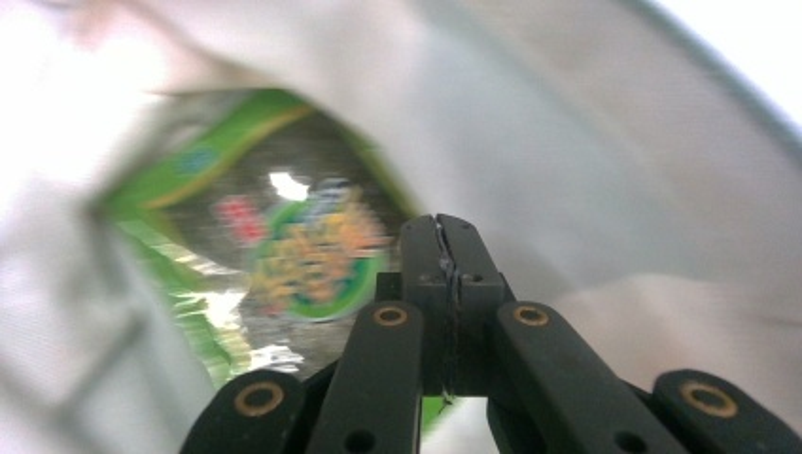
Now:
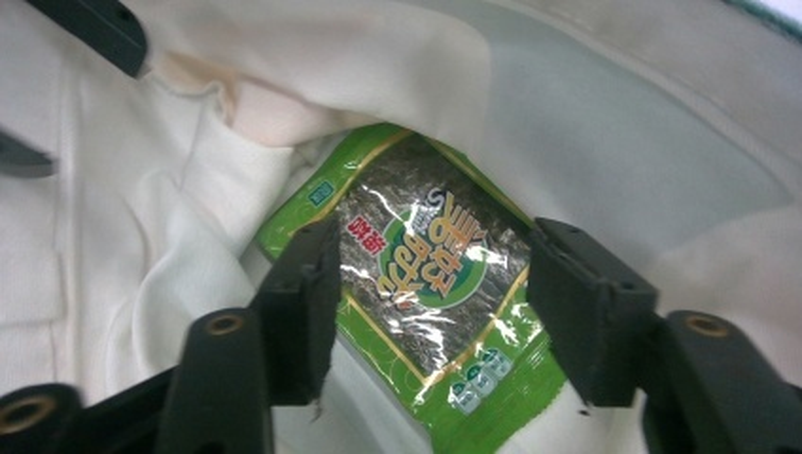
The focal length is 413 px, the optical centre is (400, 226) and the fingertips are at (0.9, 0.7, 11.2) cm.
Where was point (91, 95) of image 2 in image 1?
out of view
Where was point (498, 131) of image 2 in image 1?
[414, 127]
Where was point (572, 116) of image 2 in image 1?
[496, 126]
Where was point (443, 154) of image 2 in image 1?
[350, 143]
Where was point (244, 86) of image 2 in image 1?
[116, 5]
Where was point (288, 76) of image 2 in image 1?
[170, 4]
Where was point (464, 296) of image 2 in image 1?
[341, 308]
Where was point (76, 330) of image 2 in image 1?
out of view
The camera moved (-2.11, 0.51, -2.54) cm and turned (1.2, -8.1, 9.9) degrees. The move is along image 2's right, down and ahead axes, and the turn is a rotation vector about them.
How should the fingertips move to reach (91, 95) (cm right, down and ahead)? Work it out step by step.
Same point in image 1: out of view, so can't triangulate
Estimated depth ~ 16.0 cm
Right of the camera = (x - centre x) * depth / focal length = (91 - 400) * 16.0 / 413 = -12.0 cm
Down from the camera = (y - centre y) * depth / focal length = (95 - 226) * 16.0 / 413 = -5.1 cm
Offset = (right, down, depth) - fingertips = (-12.0, -5.1, 16.0) - (0.9, 0.7, 11.2) = (-12.9, -5.8, 4.8) cm
Between the fingers? no
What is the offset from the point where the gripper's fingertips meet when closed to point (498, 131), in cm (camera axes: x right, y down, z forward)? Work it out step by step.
Same point in image 1: (414, 127)
Lens distortion: small
Corrected for the turn = (414, 127) rotated by (-1.2, 8.1, -9.9) degrees = (456, 129)
Parallax in x = 456 - 498 = -42 px
Pixels from centre = 456 - 400 = 56 px
Depth = (focal length * move right - pixels from centre * move ahead) / parallax = (413 * (-2.11) - 56 * (-2.54)) / (-42) = (-871.43 - (-142.24)) / (-42) = -729.19 / (-42) = 17.4 cm
Right of the camera = (x - centre x) * depth / focal length = (498 - 400) * 17.4 / 413 = 4.1 cm
Down from the camera = (y - centre y) * depth / focal length = (131 - 226) * 17.4 / 413 = -4.0 cm
Offset = (right, down, depth) - fingertips = (4.1, -4.0, 17.4) - (0.9, 0.7, 11.2) = (3.2, -4.7, 6.2) cm
Between the fingers? no
